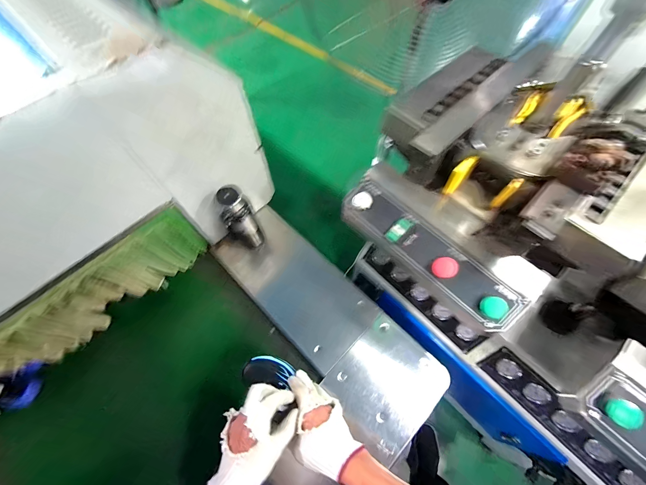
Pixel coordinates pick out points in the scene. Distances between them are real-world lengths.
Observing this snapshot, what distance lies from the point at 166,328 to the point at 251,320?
10.96 inches

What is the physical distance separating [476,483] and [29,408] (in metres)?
1.575

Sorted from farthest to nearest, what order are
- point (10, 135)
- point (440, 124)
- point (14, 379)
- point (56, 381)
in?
point (56, 381)
point (14, 379)
point (440, 124)
point (10, 135)

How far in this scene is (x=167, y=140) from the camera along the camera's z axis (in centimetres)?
55.5

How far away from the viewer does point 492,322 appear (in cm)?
51.5

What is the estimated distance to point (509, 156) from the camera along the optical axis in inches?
21.62

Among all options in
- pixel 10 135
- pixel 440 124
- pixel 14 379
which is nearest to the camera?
pixel 10 135

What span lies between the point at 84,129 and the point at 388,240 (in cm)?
57.0

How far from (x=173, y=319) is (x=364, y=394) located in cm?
61.8

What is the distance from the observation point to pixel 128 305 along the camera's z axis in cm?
77.7

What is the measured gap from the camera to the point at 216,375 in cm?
86.2

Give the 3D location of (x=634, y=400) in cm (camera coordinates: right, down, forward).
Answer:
(50.2, 25.4, 44.0)

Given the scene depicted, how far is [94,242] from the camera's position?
1.953 ft

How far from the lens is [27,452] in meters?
0.742

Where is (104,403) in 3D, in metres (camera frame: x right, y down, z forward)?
(-0.647, 0.476, 0.810)

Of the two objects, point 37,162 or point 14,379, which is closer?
point 37,162

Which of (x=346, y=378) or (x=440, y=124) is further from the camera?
(x=346, y=378)

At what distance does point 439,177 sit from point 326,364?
54.5 cm

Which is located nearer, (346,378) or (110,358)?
(346,378)

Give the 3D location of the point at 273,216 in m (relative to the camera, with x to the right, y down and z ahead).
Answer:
(-0.171, -0.090, 0.954)

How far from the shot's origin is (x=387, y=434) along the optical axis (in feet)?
2.143

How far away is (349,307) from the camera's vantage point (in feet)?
2.579

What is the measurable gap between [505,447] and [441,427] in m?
0.237
